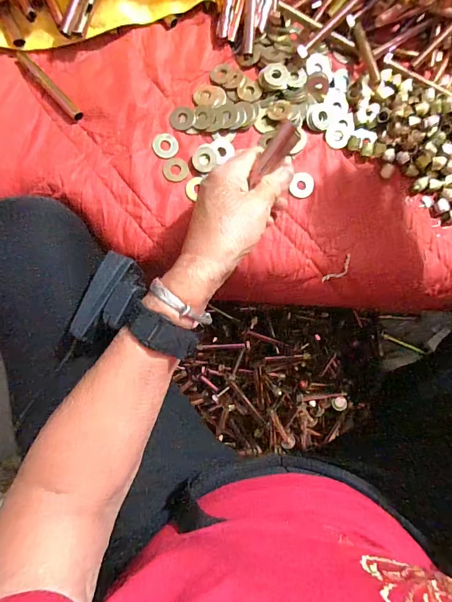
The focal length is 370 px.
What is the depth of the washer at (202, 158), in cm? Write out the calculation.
Opposite edges: (204, 145), (204, 174)
Actual size ≈ 2.8 cm
Size in the image = 174 - 145 = 29 px
Depth = focal length × actual size / size in the image = 370 × 2.8 / 29 = 35.7 cm
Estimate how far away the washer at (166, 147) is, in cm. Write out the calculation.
Opposite edges: (152, 146), (178, 146)
Actual size ≈ 2.6 cm
Size in the image = 178 - 152 = 26 px
Depth = focal length × actual size / size in the image = 370 × 2.6 / 26 = 37.0 cm
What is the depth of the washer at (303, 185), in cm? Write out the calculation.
Opposite edges: (301, 172), (301, 199)
Actual size ≈ 2.7 cm
Size in the image = 199 - 172 = 27 px
Depth = focal length × actual size / size in the image = 370 × 2.7 / 27 = 37.0 cm
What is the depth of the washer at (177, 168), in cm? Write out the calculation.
Opposite edges: (162, 170), (189, 170)
Actual size ≈ 2.6 cm
Size in the image = 189 - 162 = 27 px
Depth = focal length × actual size / size in the image = 370 × 2.6 / 27 = 35.6 cm
